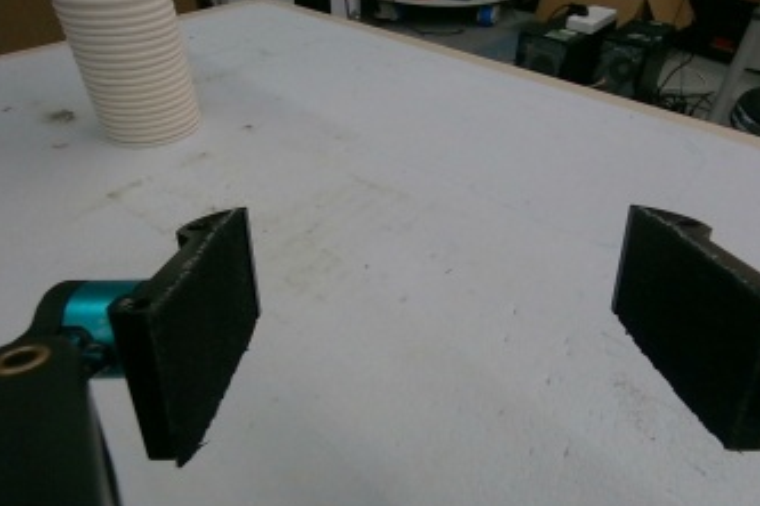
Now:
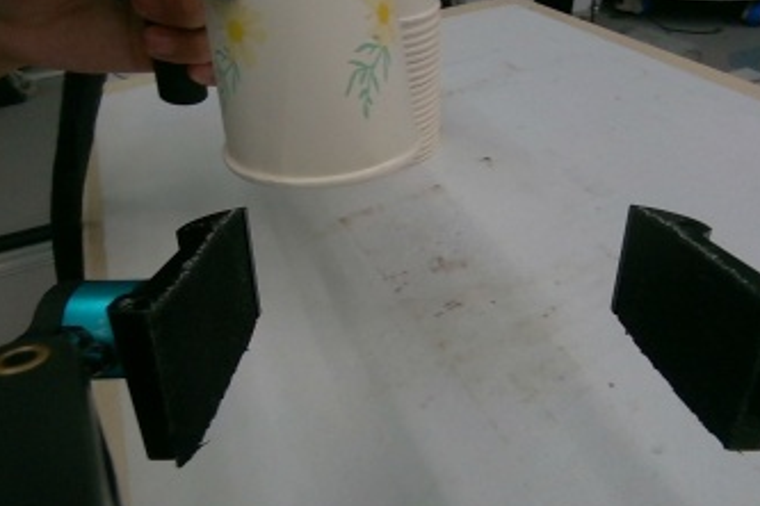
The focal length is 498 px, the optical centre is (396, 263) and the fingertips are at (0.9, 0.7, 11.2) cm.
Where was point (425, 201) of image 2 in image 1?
[194, 168]
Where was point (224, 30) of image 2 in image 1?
out of view
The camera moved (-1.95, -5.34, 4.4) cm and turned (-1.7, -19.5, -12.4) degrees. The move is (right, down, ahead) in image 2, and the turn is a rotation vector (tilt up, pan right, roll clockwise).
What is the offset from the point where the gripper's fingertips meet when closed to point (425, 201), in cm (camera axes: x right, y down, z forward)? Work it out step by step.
In image 1: (194, 168)
Lens distortion: small
Corrected for the turn = (194, 168) rotated by (1.7, 19.5, 12.4) degrees = (396, 138)
Parallax in y = 138 − 201 = -63 px
Pixels from centre = 138 − 263 = -125 px
Depth = (focal length × move down − pixels from centre × move ahead) / parallax = (498 × (-5.34) − (-125) × 4.4) / (-63) = (-2659.32 − (-550)) / (-63) = -2109.32 / (-63) = 33.5 cm
Right of the camera = (x − centre x) × depth / focal length = (425 − 396) × 33.5 / 498 = 2.0 cm
Down from the camera = (y − centre y) × depth / focal length = (201 − 263) × 33.5 / 498 = -4.2 cm
Offset = (right, down, depth) − fingertips = (2.0, -4.2, 33.5) − (0.9, 0.7, 11.2) = (1.1, -4.9, 22.3) cm
Between the fingers? no
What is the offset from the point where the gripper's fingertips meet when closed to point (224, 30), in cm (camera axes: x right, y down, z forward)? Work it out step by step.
In image 1: out of view, so can't triangulate
Depth ≈ 14.3 cm
Right of the camera = (x − centre x) × depth / focal length = (224 − 396) × 14.3 / 498 = -4.9 cm
Down from the camera = (y − centre y) × depth / focal length = (30 − 263) × 14.3 / 498 = -6.7 cm
Offset = (right, down, depth) − fingertips = (-4.9, -6.7, 14.3) − (0.9, 0.7, 11.2) = (-5.8, -7.4, 3.1) cm
Between the fingers? no
